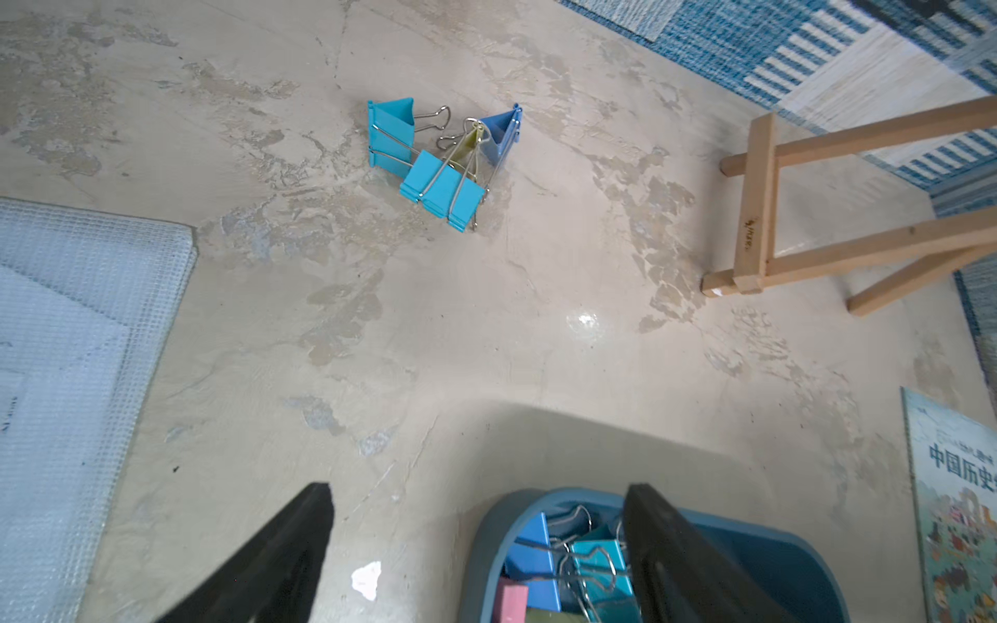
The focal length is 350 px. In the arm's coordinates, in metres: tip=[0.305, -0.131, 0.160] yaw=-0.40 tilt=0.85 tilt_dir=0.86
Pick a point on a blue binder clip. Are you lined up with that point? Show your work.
Blue binder clip: pixel (392, 128)
Where the gripper would land if lowered straight down: (410, 459)
Error right in the image ≈ -0.029 m
Error up in the image ≈ 0.195 m
Image right, in the arm's axes = (cos(yaw), sin(yaw)) = (cos(-0.40), sin(-0.40)) = (0.921, -0.389)
Image up, in the arm's axes = (-sin(yaw), cos(yaw)) = (0.389, 0.921)
Move = error right * image right + error up * image up = -0.029 * (0.921, -0.389) + 0.195 * (0.389, 0.921) = (0.049, 0.191) m
Goal = tip + move = (0.305, -0.131) + (0.049, 0.191) = (0.354, 0.060) m
Length of the move = sqrt(0.049^2 + 0.191^2) = 0.197 m
Lined up (within 0.02 m)? 0.197 >= 0.02, so no
